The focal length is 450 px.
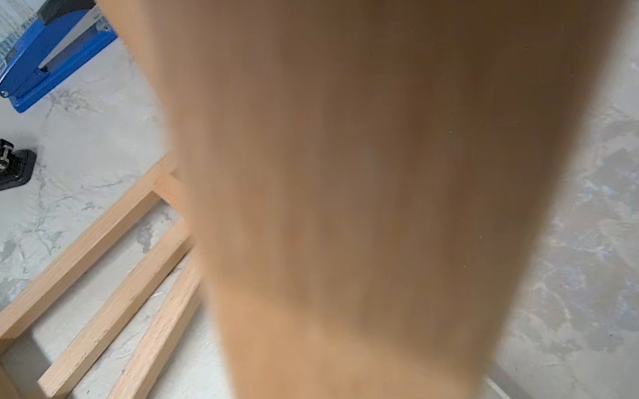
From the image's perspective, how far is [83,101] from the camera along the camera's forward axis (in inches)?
19.35

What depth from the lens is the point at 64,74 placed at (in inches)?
20.29

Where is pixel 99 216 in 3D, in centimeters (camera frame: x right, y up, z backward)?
(-19.7, -1.6, -41.3)

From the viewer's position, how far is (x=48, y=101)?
0.507m

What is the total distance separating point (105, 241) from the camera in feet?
1.231

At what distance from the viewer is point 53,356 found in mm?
363

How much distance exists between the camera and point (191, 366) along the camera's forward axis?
32.5 centimetres

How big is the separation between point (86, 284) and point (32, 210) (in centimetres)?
11.1

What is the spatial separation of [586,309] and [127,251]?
13.82 inches

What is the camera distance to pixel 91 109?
482 mm

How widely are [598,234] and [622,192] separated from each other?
0.034 m

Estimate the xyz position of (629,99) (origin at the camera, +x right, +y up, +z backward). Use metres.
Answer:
(0.230, 0.069, -0.324)

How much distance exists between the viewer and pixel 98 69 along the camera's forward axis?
51.0cm

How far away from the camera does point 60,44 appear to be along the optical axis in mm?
503

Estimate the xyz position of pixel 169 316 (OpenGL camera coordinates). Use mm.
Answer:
(-107, -79, -323)
